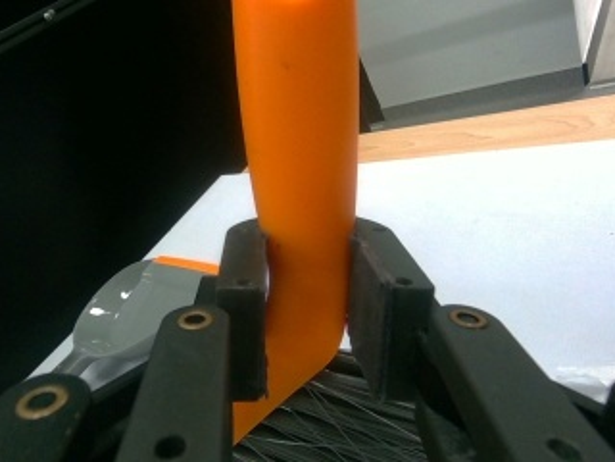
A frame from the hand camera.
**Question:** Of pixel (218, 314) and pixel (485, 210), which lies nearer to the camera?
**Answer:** It's pixel (218, 314).

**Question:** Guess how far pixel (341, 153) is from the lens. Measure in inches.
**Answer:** 3.5 in.

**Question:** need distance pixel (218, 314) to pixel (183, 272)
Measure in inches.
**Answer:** The distance is about 16.5 in.

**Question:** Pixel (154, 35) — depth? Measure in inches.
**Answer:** Somewhere near 38.7 in.

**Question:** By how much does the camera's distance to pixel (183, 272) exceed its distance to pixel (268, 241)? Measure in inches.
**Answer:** Pixel (183, 272) is 14.7 in farther back.

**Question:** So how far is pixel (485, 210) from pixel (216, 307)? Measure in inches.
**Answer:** approx 11.7 in

